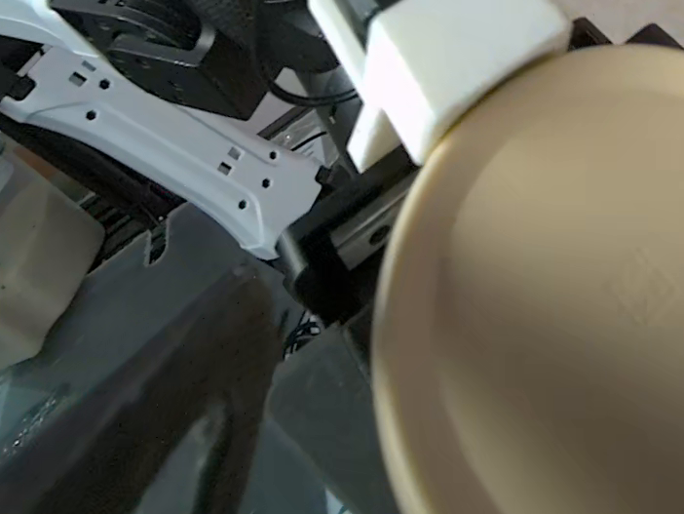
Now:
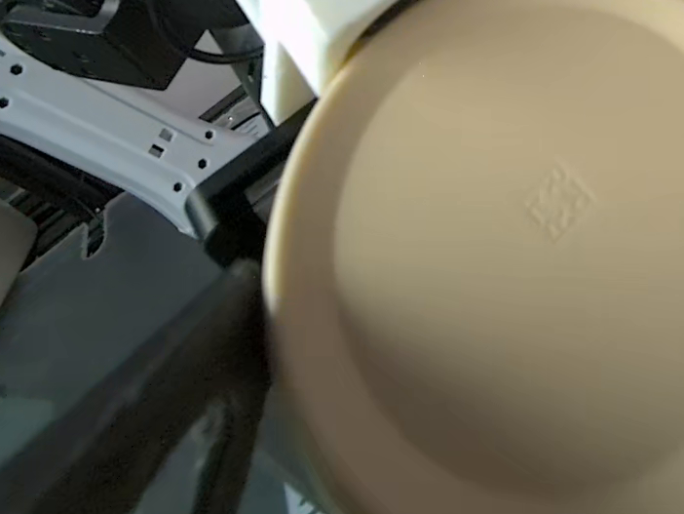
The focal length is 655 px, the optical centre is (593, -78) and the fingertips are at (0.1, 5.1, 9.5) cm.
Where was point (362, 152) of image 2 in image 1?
[460, 226]
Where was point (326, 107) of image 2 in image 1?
[428, 180]
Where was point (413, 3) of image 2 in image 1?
[508, 82]
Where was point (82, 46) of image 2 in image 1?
[177, 75]
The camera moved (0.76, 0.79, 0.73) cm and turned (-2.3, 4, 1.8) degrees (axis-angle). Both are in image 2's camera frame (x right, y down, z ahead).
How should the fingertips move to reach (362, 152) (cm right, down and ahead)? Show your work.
Same point in image 1: (460, 226)
Lens distortion: small
Corrected for the turn = (460, 226) rotated by (2.3, -4, -1.8) degrees = (424, 204)
Disparity in x = 424 - 362 = 62 px
Pixels from centre = 424 - 593 = -169 px
Depth = (focal length * move right - pixels from centre * move ahead) / disparity = (655 * 0.76 - (-169) * 0.73) / 62 = (497.8 - (-123.37)) / 62 = 621.17 / 62 = 10.0 cm
Right of the camera: about -3.5 cm
Down from the camera: about 3.3 cm
Offset = (right, down, depth) - fingertips = (-3.5, 3.3, 10.0) - (0.1, 5.1, 9.5) = (-3.6, -1.8, 0.5) cm
Would the fingertips close on that exact spot? maybe
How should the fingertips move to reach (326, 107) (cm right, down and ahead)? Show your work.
Same point in image 1: (428, 180)
Lens distortion: small
Corrected for the turn = (428, 180) rotated by (2.3, -4, -1.8) degrees = (389, 161)
Disparity in x = 389 - 326 = 63 px
Pixels from centre = 389 - 593 = -204 px
Depth = (focal length * move right - pixels from centre * move ahead) / disparity = (655 * 0.76 - (-204) * 0.73) / 63 = (497.8 - (-148.92)) / 63 = 646.72 / 63 = 10.3 cm
Right of the camera: about -4.2 cm
Down from the camera: about 2.7 cm
Offset = (right, down, depth) - fingertips = (-4.2, 2.7, 10.3) - (0.1, 5.1, 9.5) = (-4.3, -2.4, 0.8) cm
Would the fingertips close on that exact spot? no
